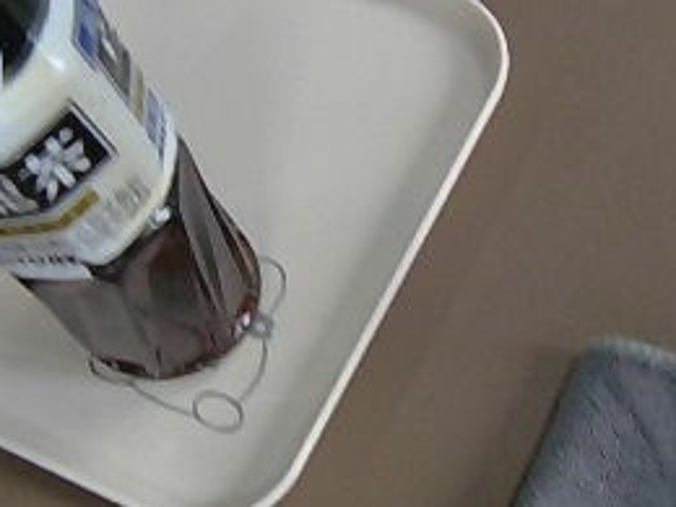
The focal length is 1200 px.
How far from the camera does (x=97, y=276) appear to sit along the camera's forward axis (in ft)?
1.118

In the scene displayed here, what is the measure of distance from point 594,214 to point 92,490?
0.200m

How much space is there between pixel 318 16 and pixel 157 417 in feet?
0.561

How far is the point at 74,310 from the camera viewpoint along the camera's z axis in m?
0.362

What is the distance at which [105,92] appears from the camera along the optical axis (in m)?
0.295

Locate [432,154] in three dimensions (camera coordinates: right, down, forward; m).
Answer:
(0.036, -0.037, 0.450)

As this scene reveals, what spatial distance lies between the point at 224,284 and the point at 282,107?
0.101 meters

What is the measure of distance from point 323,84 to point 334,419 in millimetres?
135

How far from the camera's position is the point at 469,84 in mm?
460

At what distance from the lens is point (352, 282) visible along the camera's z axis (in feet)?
1.424

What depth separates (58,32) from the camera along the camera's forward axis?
10.92 inches

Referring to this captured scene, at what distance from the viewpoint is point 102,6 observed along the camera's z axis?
506mm

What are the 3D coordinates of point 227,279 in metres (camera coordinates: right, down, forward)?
(-0.035, 0.009, 0.397)

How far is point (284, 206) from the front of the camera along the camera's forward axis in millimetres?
452

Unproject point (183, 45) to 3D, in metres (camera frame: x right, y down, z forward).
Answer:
(-0.060, -0.082, 0.491)

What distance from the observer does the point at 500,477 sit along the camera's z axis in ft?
1.295

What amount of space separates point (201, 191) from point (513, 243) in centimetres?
12.1
